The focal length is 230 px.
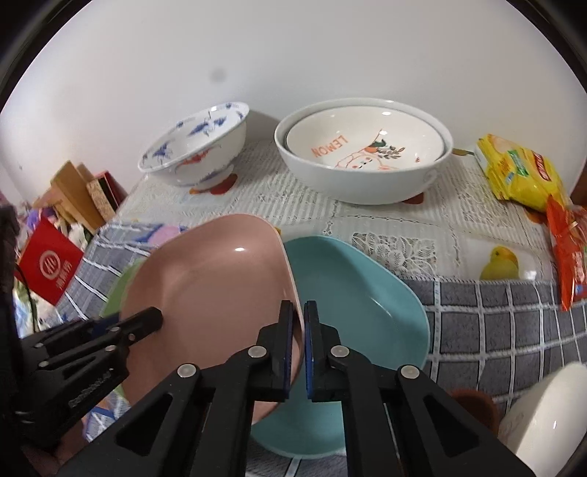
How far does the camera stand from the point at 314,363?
7.3cm

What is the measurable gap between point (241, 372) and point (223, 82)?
397 mm

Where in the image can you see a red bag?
(48, 271)

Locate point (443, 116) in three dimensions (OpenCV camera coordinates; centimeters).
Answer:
(22.0, -20.3, 24.4)

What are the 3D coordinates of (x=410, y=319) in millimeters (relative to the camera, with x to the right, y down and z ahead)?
(75, 46, 133)

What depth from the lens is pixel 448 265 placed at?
0.544 feet

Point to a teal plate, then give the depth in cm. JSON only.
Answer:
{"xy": [352, 304], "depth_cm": 16.6}

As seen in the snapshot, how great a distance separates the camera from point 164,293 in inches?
6.67

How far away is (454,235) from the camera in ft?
0.593

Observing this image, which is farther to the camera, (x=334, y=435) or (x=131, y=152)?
(x=131, y=152)

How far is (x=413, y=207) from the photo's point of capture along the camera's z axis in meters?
0.216

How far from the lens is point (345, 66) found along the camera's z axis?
23.4 centimetres

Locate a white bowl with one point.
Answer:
(550, 414)

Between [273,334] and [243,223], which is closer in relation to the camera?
[273,334]

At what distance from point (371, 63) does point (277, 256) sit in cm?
29.5

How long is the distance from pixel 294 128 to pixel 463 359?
0.960 feet

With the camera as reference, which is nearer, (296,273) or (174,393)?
(174,393)

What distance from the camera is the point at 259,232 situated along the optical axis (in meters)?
0.160

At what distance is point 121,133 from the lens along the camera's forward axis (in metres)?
0.382

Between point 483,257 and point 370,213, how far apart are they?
0.406 ft
